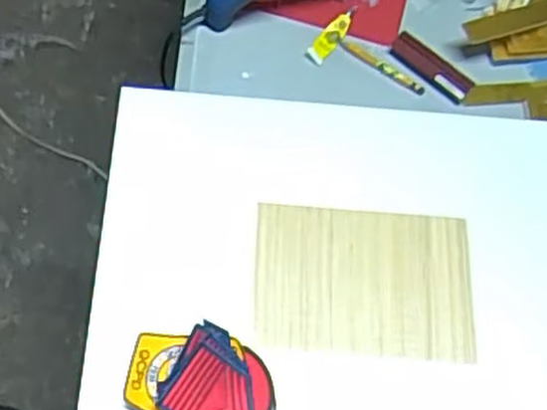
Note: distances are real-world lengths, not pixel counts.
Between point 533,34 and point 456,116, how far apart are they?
5.21 inches

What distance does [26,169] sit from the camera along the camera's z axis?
147.6 cm

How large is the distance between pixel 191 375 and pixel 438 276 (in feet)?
0.809

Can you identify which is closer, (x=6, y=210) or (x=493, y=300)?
(x=493, y=300)

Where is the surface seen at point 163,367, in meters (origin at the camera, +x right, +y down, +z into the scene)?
(-0.091, 0.134, 0.633)

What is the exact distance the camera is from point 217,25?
803mm

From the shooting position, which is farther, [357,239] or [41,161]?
[41,161]

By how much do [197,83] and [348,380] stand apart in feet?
1.096

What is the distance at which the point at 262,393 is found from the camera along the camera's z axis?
0.632 m

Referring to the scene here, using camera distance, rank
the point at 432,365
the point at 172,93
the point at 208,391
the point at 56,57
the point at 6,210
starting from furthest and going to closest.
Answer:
the point at 56,57
the point at 6,210
the point at 172,93
the point at 432,365
the point at 208,391

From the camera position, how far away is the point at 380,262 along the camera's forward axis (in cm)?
71.2

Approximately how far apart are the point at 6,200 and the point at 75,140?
18.3 cm

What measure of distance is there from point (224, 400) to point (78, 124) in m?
1.045

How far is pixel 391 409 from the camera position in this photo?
0.659 m

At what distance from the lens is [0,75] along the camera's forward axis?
5.145ft

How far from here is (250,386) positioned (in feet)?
2.062

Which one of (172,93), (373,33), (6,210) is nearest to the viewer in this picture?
(172,93)

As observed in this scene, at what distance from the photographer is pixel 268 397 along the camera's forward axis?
0.632m

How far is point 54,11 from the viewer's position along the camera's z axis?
168.8 centimetres

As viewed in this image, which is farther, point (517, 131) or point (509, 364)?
point (517, 131)

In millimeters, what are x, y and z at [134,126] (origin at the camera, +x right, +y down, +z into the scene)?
(-133, -75, 736)

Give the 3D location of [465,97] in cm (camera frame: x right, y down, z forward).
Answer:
(19.4, -10.9, 79.8)

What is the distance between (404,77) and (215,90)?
19.6 centimetres
